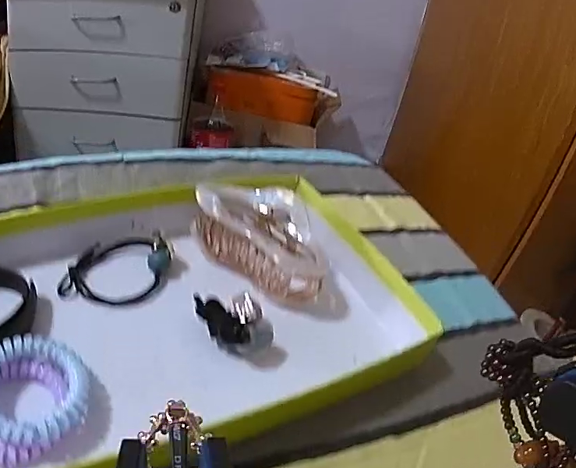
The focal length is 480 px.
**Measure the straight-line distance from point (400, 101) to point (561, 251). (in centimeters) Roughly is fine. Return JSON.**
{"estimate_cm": 84}

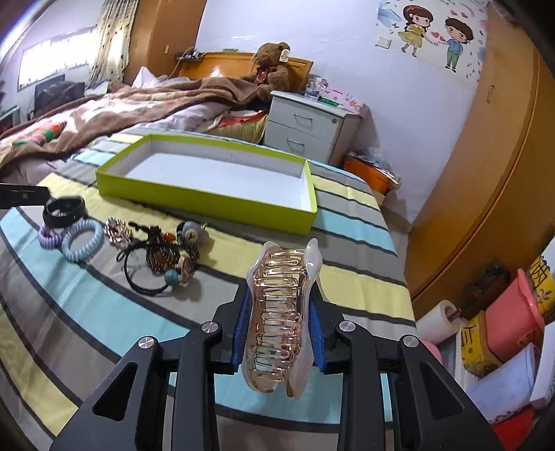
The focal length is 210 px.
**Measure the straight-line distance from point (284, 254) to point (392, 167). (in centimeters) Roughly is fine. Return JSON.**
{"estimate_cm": 138}

